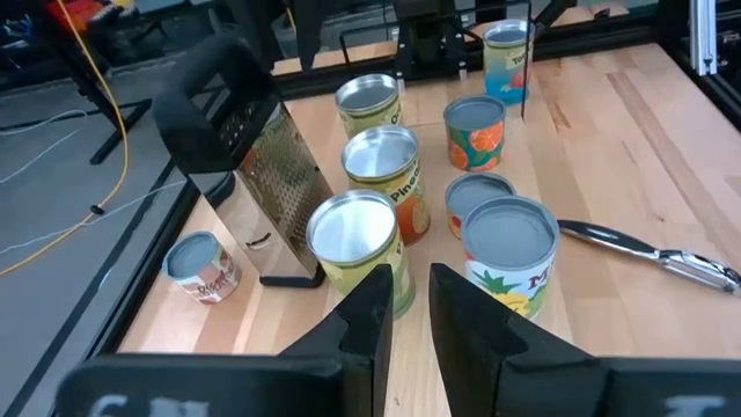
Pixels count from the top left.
1. Estimate how far the black handle at [192, 139] lies from the small can at [199, 266] in the physical scene. I need it in cm.
17.7 cm
2. Tell me how long the small can is, end to end. I need it in cm.
8.6 cm
